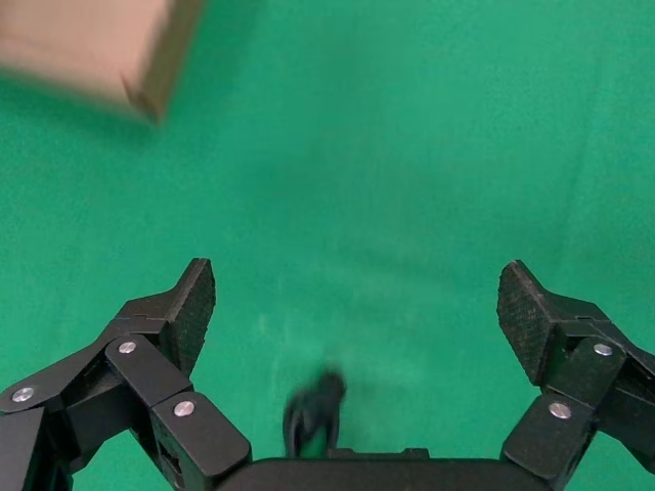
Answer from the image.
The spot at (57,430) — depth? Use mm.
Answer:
90 millimetres
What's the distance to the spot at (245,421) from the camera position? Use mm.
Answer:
315 millimetres
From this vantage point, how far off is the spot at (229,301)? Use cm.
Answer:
32.5 centimetres
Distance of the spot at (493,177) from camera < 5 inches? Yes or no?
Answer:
No
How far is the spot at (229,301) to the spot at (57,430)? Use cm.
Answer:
23.5 centimetres
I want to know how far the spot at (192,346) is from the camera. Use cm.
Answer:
13.2 centimetres
